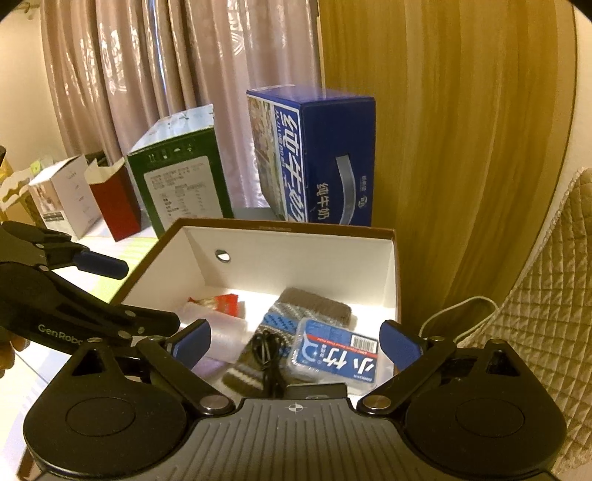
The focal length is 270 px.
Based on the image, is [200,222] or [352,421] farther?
[200,222]

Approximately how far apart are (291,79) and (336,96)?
1009 mm

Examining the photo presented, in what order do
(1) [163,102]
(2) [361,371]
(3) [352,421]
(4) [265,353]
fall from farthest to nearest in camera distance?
(1) [163,102] > (4) [265,353] > (2) [361,371] > (3) [352,421]

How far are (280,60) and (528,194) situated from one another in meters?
1.094

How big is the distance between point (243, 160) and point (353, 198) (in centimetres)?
114.4

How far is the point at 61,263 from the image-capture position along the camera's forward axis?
157 mm

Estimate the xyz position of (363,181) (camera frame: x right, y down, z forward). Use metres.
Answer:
(0.080, -0.088, 0.311)

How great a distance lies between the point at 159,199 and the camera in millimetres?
347

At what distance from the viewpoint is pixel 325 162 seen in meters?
0.281

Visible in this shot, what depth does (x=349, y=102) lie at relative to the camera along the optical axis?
250 mm

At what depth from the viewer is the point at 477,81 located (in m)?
0.304

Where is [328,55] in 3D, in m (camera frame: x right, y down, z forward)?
(0.049, -0.299, 0.333)

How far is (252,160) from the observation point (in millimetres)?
1299

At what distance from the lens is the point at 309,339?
0.797 feet

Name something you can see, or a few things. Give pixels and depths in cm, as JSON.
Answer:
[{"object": "glossy blue milk carton", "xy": [318, 155], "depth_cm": 27.5}, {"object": "green carton", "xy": [178, 178], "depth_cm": 33.7}, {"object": "checked worktop", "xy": [122, 248], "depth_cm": 48.0}, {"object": "floss pack", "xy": [335, 357], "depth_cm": 23.4}, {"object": "box", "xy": [281, 231], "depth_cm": 28.1}]

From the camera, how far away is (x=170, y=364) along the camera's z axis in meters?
0.070

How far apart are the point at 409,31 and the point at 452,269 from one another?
19.21 inches

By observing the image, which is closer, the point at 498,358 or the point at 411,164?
the point at 498,358
